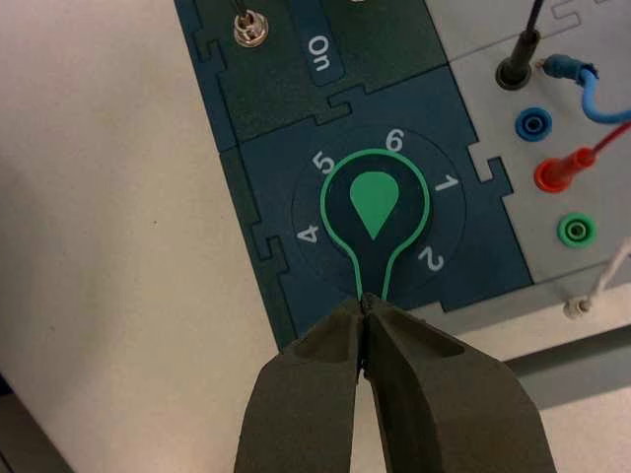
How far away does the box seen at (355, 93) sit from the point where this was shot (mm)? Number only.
182
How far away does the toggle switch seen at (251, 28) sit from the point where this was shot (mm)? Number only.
189
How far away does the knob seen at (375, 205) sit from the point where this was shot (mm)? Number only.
156
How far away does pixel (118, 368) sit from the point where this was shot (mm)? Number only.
300
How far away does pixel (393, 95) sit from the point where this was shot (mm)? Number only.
178
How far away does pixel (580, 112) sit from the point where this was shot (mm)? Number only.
161
